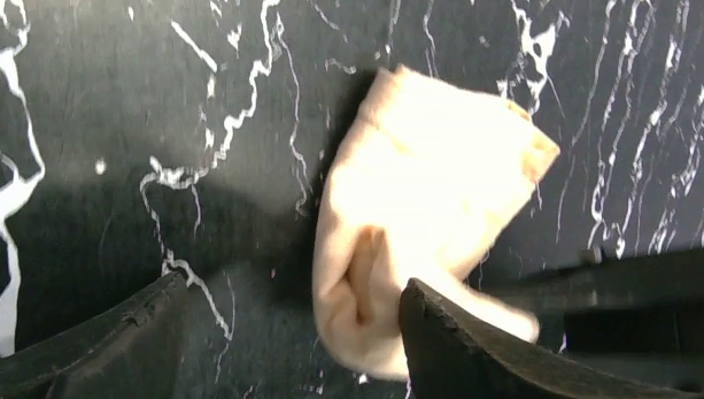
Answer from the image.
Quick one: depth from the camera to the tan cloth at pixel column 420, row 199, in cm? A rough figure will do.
19 centimeters
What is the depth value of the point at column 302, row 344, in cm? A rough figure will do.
19 centimeters
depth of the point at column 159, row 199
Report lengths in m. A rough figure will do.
0.14 meters
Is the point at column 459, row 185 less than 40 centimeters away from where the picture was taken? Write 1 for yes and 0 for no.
1
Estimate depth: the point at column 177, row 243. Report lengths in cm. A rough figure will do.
14 centimeters
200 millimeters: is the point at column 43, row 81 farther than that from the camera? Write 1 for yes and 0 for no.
0
